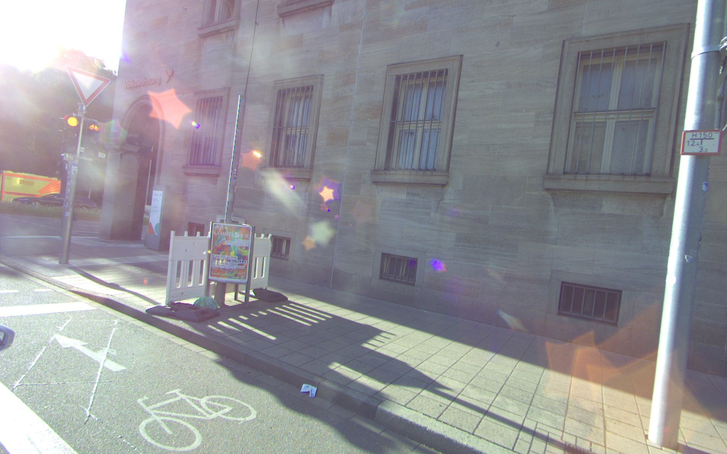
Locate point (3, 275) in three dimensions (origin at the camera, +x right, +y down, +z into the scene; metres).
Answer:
(-6.67, 0.68, 6.88)

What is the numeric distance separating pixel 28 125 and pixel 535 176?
42.4 meters

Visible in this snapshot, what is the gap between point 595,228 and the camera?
5833 mm

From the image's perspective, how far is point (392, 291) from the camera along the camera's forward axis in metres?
7.58

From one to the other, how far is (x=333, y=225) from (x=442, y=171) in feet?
8.95

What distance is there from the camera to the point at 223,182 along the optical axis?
34.6 ft

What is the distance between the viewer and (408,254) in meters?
7.48

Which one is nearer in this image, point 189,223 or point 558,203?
point 558,203

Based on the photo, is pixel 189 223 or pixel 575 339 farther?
pixel 189 223

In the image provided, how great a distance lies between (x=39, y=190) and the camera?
3046 cm

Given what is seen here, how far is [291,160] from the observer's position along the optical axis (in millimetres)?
9689

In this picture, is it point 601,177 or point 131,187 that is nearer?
point 601,177

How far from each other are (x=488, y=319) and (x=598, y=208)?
2446 millimetres

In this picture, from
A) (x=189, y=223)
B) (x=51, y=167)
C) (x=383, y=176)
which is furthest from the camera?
(x=51, y=167)

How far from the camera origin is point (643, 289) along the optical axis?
551 centimetres

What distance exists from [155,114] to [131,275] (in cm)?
821

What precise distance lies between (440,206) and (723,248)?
13.3ft

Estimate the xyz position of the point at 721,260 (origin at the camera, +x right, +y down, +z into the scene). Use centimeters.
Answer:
(475, 30, 498)

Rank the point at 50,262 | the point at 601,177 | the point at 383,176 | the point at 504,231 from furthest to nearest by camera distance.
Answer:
the point at 50,262 > the point at 383,176 > the point at 504,231 > the point at 601,177

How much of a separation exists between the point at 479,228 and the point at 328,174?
12.1 feet

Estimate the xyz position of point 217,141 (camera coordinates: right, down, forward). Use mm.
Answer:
(-4206, -2639, 10681)

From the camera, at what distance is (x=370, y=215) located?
7.97 m

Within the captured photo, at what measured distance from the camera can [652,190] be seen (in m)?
5.42
